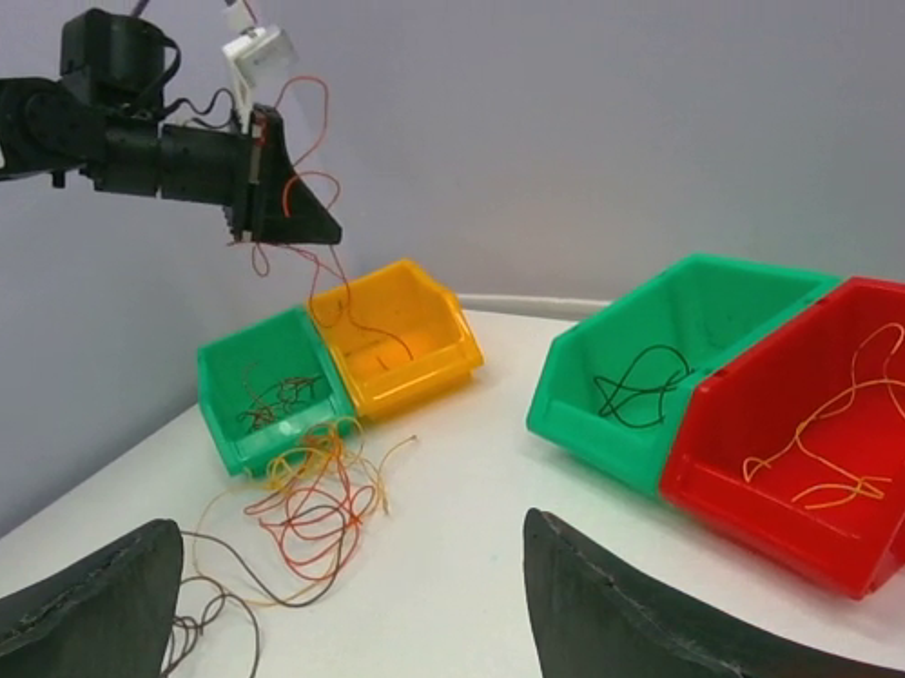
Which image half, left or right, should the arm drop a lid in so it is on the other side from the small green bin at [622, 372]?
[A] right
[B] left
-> [B] left
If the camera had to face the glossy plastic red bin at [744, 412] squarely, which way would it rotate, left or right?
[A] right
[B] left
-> [A] right
